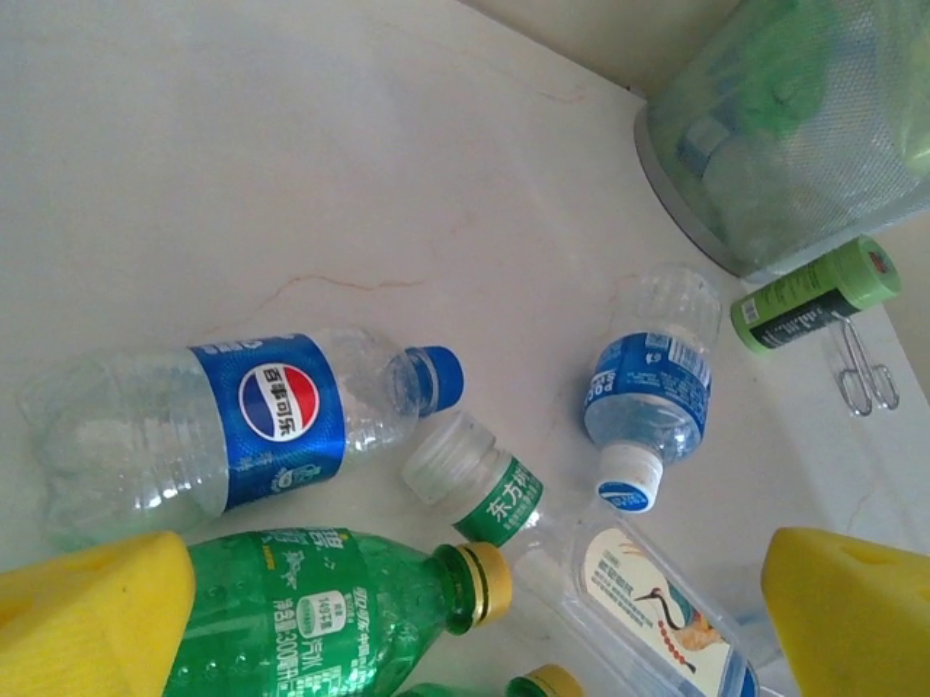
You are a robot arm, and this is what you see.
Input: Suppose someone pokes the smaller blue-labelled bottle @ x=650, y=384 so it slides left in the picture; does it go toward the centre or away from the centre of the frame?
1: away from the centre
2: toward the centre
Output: 2
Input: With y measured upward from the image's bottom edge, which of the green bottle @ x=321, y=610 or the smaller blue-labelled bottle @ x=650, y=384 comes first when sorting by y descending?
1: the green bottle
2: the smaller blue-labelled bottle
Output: 2
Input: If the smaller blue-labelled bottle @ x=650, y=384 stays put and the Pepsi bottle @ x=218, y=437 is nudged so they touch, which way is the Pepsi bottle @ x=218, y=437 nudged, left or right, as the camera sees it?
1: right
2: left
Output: 1
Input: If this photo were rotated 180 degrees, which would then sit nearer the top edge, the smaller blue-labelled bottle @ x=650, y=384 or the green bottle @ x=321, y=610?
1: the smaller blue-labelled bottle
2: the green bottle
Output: 2
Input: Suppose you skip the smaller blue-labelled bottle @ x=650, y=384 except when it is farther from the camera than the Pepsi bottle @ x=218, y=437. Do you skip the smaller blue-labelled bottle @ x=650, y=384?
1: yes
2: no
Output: 2
